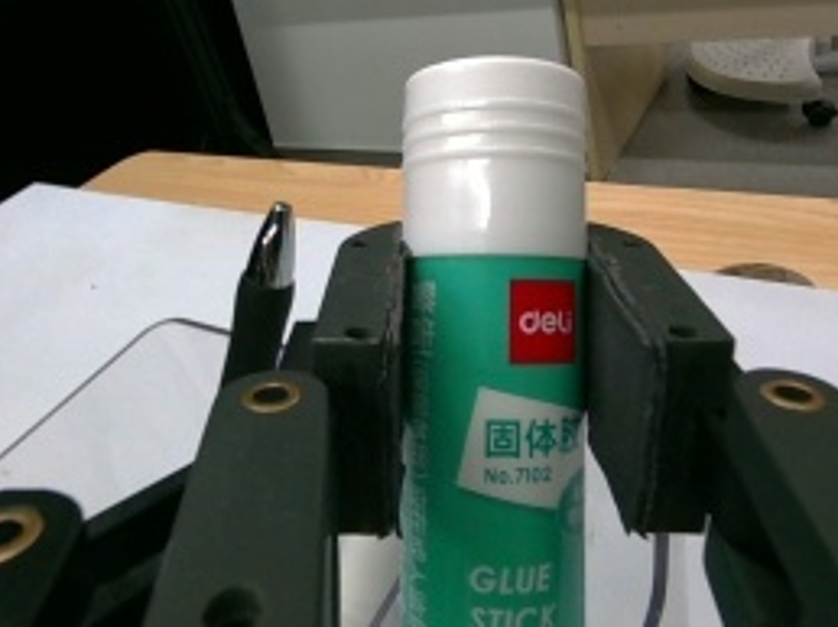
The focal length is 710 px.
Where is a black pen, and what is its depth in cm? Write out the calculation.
Position in the image: (267, 277)
Opposite edges: (240, 291), (291, 300)
Span in the image = sqrt((291 - 240)^2 + (300 - 291)^2) = 52 px
Real span: about 1.0 cm
Depth = focal length * real span / span in the image = 710 * 1.0 / 52 = 13.7 cm
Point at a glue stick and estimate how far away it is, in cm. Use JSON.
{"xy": [492, 511], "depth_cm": 8.7}
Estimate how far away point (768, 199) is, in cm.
36.3
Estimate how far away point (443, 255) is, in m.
0.093
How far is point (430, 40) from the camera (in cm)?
154.0
